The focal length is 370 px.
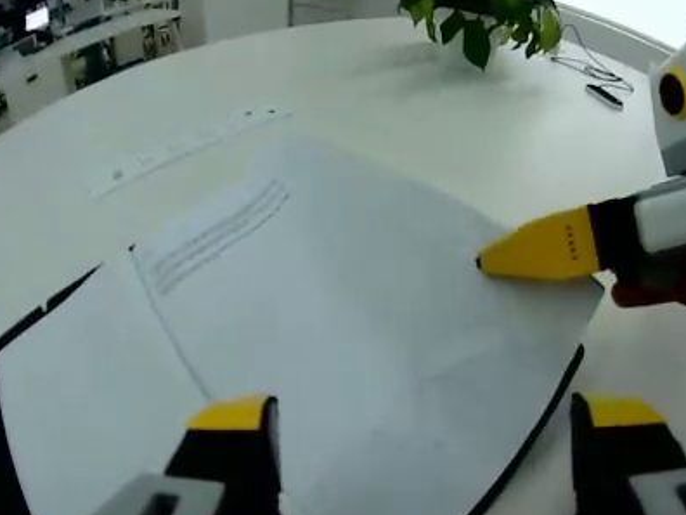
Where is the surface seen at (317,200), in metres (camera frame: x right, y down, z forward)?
(-0.023, -0.050, 0.319)

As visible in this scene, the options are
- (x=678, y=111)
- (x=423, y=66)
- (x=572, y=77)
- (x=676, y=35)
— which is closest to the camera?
(x=678, y=111)

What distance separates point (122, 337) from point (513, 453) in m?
0.256

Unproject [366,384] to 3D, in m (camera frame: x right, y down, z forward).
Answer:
(0.011, 0.071, 0.197)

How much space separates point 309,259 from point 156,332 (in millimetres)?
124

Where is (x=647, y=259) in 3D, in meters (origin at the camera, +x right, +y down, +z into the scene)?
(0.118, 0.003, 0.107)

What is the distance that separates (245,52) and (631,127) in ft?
2.848

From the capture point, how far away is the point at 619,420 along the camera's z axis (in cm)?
7.1

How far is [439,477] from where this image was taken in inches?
6.14

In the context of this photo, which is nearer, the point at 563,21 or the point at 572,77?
the point at 572,77

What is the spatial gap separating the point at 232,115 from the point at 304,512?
0.476 m

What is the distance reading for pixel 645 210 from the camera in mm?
97

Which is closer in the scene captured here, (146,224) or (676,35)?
(146,224)

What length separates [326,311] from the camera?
234 millimetres

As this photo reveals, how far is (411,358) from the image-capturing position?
8.08 inches

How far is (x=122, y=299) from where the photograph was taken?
244 mm

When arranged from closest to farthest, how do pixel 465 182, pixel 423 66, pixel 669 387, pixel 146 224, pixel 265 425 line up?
pixel 265 425
pixel 669 387
pixel 146 224
pixel 465 182
pixel 423 66

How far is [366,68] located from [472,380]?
0.622 metres

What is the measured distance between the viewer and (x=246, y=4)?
222.6 cm

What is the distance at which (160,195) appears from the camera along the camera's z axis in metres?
0.344

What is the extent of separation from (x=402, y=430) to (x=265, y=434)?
4.35 inches

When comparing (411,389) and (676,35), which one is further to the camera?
(676,35)

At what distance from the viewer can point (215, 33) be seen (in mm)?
2223
